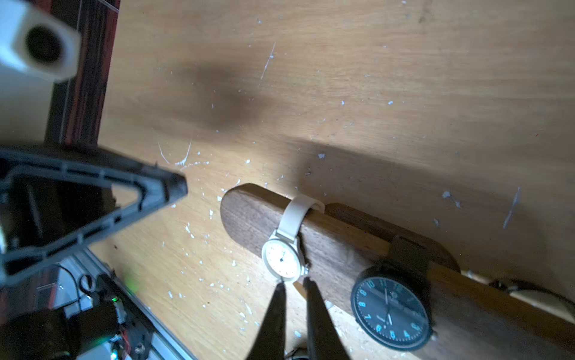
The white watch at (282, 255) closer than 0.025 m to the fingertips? no
